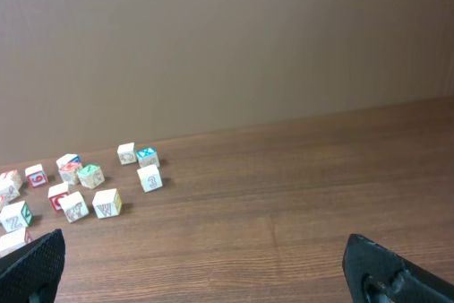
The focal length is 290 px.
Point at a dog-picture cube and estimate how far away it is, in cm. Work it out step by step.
Position in the image: (72, 203)
Endpoints: (69, 195), (79, 218)
Span in pixels = √((79 - 69)² + (218 - 195)²) = 25 px
True span ≈ 3.7 cm
Distance = focal length · true span / span in pixels = 290 · 3.7 / 25 = 42.9 cm
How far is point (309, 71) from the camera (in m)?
0.58
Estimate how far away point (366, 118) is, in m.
0.57
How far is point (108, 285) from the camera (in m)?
0.32
